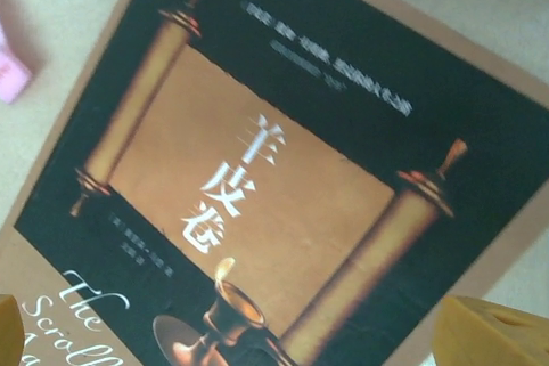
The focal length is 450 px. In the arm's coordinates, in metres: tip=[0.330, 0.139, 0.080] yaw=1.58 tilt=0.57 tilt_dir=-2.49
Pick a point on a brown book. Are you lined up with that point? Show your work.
Brown book: pixel (261, 194)
Spot straight below the gripper: (287, 271)
Offset right in the picture ~ -0.009 m
Offset up in the picture ~ 0.024 m
Picture right, in the arm's axes = (cos(yaw), sin(yaw)) = (cos(1.58), sin(1.58)) = (-0.009, 1.000)
Picture up, in the arm's axes = (-sin(yaw), cos(yaw)) = (-1.000, -0.009)
Move = offset right * picture right + offset up * picture up = -0.009 * (-0.009, 1.000) + 0.024 * (-1.000, -0.009) = (-0.024, -0.009) m
Target = tip + move = (0.330, 0.139) + (-0.024, -0.009) = (0.306, 0.130) m
Length of the move = sqrt((-0.024)**2 + (-0.009)**2) = 0.026 m
Lined up (within 0.02 m)? 0.026 >= 0.02, so no
